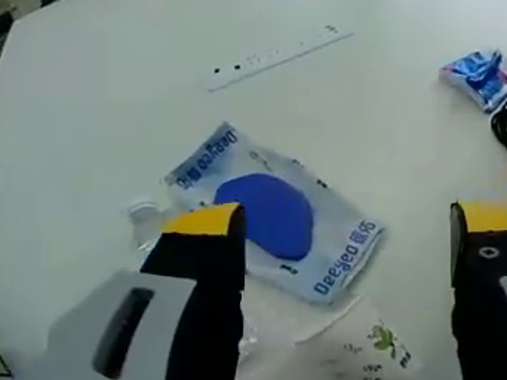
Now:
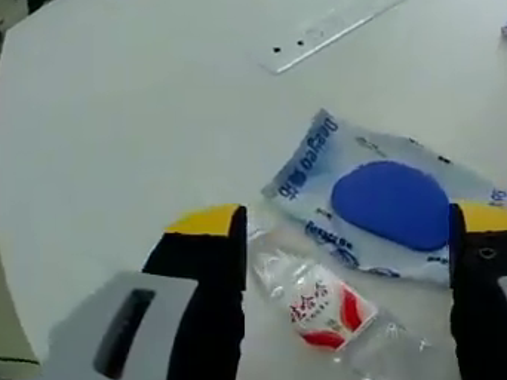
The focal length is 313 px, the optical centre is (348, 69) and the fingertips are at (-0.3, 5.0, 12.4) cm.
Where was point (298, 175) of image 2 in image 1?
[194, 172]
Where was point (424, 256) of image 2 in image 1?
[279, 262]
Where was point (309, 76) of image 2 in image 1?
[236, 97]
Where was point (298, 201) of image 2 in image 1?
[190, 192]
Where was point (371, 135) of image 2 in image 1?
[264, 152]
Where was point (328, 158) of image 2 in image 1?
[222, 163]
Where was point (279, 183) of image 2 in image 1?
[177, 175]
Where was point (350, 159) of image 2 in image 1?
[239, 168]
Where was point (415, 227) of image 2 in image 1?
[278, 236]
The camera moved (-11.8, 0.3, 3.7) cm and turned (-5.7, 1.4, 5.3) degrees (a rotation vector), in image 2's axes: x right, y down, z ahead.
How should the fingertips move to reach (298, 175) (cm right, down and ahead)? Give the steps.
In image 1: (194, 172)
Lens distortion: too large to triangulate
Estimated depth ≈ 26.1 cm
Right of the camera ≈ -4.3 cm
Down from the camera ≈ 9.2 cm
Offset = (right, down, depth) - fingertips = (-4.3, 9.2, 26.1) - (-0.3, 5.0, 12.4) = (-4.0, 4.2, 13.7) cm
If I closed now, would that point be between the fingertips? no
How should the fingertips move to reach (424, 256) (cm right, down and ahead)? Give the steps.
In image 1: (279, 262)
Lens distortion: too large to triangulate
Estimated depth ≈ 22.3 cm
Right of the camera ≈ 6.4 cm
Down from the camera ≈ 15.6 cm
Offset = (right, down, depth) - fingertips = (6.4, 15.6, 22.3) - (-0.3, 5.0, 12.4) = (6.7, 10.6, 9.9) cm
If I closed now, would that point be between the fingertips? no
